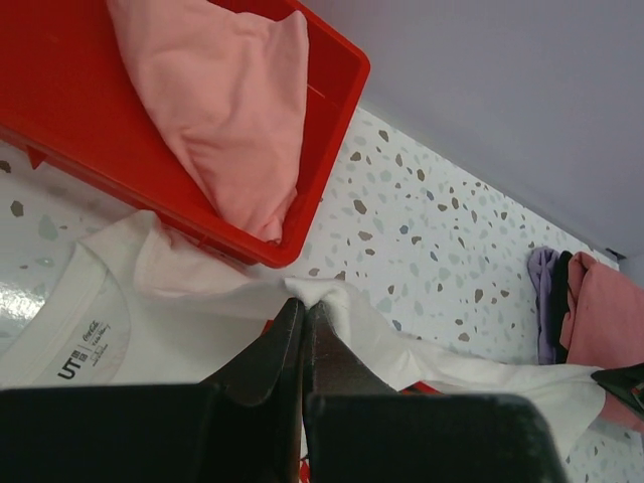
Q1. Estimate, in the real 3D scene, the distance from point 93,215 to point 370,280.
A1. 0.292 m

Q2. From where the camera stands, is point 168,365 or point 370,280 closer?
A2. Point 168,365

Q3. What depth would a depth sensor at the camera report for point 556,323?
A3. 0.558 m

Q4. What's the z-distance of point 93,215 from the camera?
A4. 0.337 m

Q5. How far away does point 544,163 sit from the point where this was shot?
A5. 0.617 m

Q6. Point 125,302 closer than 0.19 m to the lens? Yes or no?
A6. No

